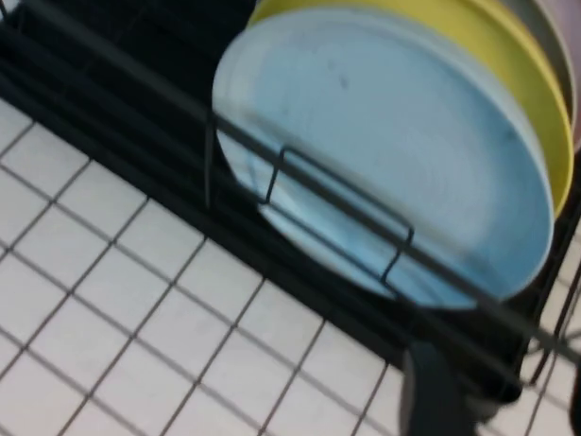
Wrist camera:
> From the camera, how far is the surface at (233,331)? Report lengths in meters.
Around 0.38 meters.
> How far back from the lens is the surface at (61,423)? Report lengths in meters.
Around 0.35 meters.
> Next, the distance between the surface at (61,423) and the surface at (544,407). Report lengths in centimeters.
Around 32 centimeters.
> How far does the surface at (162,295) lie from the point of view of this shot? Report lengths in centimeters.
Around 39 centimeters.
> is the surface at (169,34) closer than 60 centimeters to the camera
Yes.
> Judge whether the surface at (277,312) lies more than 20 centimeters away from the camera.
Yes.
